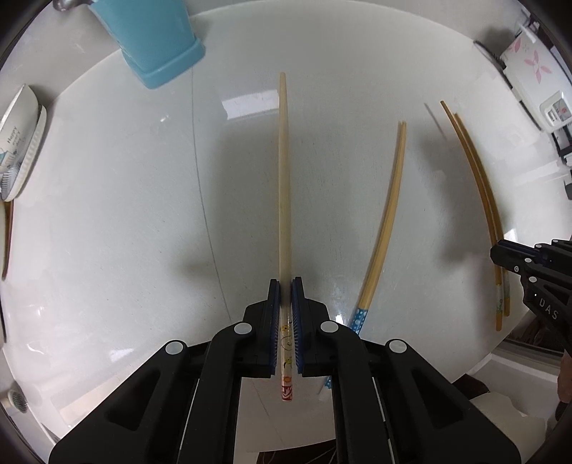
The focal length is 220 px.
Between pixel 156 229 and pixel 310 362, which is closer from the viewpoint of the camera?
pixel 310 362

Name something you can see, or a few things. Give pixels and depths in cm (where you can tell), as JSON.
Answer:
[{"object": "blue holder", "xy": [153, 39]}, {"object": "glossy white table", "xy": [124, 221], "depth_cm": 15.4}]

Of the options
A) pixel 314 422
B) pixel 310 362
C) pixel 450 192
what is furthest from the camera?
pixel 450 192

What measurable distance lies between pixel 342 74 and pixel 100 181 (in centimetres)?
26.5

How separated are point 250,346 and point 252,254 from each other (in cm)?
8.7

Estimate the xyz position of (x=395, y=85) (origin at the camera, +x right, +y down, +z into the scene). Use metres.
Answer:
(0.120, -0.162, 0.176)

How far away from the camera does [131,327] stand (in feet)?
0.47

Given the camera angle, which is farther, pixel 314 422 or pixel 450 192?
pixel 450 192

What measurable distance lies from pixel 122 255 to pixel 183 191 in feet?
0.26

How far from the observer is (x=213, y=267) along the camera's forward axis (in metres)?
0.15

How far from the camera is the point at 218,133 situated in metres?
0.16

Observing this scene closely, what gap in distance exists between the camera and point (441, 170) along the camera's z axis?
0.17m

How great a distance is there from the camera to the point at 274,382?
0.14 meters

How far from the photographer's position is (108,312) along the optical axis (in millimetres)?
145

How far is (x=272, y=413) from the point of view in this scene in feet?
0.46

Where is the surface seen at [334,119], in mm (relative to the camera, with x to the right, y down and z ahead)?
(42, -99, 167)

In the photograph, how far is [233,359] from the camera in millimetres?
61

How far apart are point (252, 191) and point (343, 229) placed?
72mm
